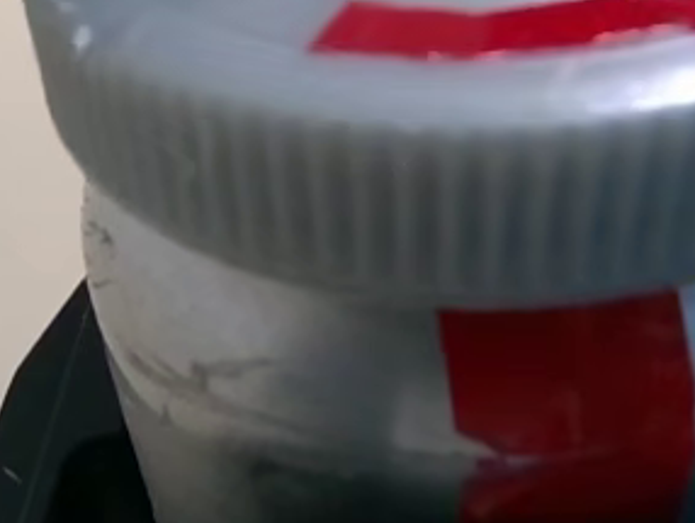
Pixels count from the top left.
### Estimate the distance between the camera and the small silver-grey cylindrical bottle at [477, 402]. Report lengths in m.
0.06 meters

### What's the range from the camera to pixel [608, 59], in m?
0.05 meters

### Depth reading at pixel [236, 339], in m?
0.07 meters

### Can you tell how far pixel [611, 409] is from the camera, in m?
0.06 meters

